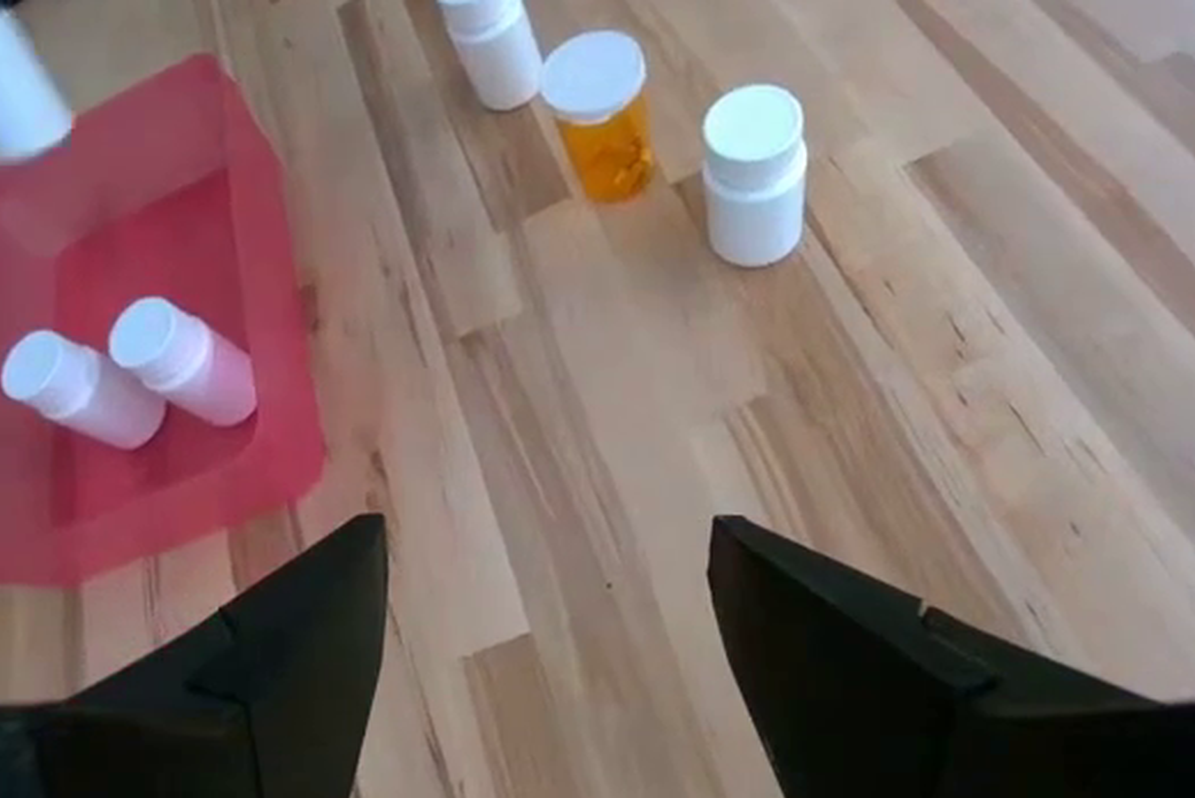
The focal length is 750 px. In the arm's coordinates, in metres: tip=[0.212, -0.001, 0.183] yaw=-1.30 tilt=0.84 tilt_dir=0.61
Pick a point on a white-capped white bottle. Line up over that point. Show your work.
White-capped white bottle: pixel (509, 70)
Going straight down, the gripper lands at: (705, 667)
Error right in the picture ~ -0.063 m
Error up in the picture ~ 0.293 m
Picture right, in the arm's axes = (cos(yaw), sin(yaw)) = (cos(-1.30), sin(-1.30)) = (0.267, -0.964)
Picture up, in the arm's axes = (-sin(yaw), cos(yaw)) = (0.964, 0.267)
Move = error right * picture right + error up * picture up = -0.063 * (0.267, -0.964) + 0.293 * (0.964, 0.267) = (0.266, 0.139) m
Target = tip + move = (0.212, -0.001) + (0.266, 0.139) = (0.478, 0.138) m
Length of the move = sqrt(0.266**2 + 0.139**2) = 0.300 m
Lined up already (within 0.02 m)? 0.300 >= 0.02, so no
